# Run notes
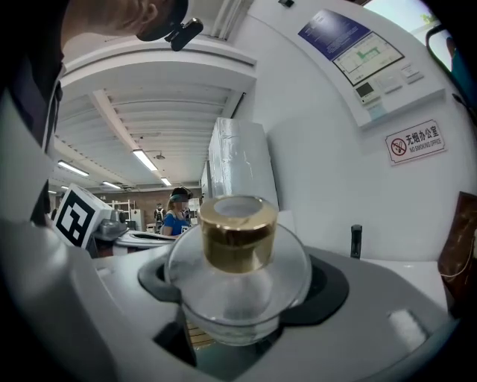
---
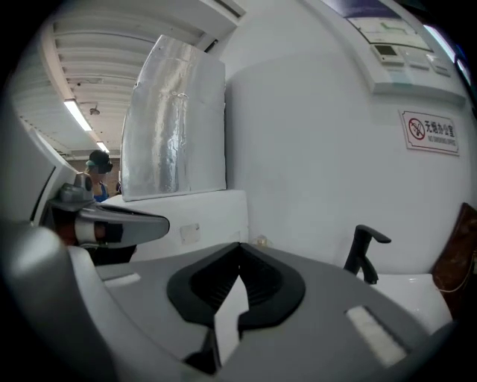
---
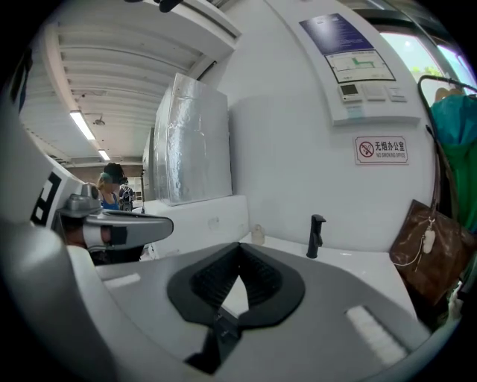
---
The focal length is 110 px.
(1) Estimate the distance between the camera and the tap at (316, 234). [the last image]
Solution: The depth is 339 mm.
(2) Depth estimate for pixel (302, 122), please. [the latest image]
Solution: The camera is 436 mm from pixel (302, 122).
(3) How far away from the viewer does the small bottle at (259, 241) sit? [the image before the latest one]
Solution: The small bottle at (259, 241) sits about 324 mm away.
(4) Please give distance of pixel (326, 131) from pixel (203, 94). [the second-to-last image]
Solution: It comes to 447 mm.
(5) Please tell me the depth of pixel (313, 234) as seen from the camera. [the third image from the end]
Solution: Looks like 529 mm.
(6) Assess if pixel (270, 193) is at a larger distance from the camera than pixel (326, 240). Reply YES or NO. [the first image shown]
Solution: YES
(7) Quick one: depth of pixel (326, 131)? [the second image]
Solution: Its depth is about 257 mm.
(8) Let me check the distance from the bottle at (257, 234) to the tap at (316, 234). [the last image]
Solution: Just about 260 mm.
